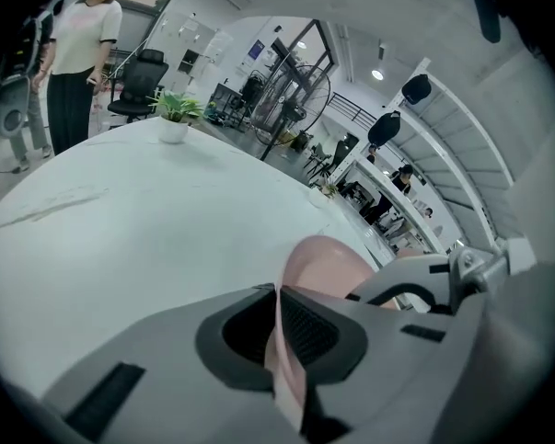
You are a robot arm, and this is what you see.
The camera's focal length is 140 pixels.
The range from the camera to the point at (302, 158) is 3825 mm.
From the viewpoint of this photo, the point at (176, 119) is 180 mm away.
Looking through the camera, the point at (334, 176) is about 863 mm away.
The depth at the point at (339, 173) is 845 mm.
Measured in 3D, the distance from the point at (176, 119) to the point at (334, 176) is 892 mm.
Between the point at (341, 262) and the point at (363, 246), the lens is nearest to the point at (341, 262).
The 3D distance between the point at (191, 251) and the point at (363, 246) comes to 447 mm.
Relative to the camera, the point at (191, 251) sits at a depth of 111 mm.
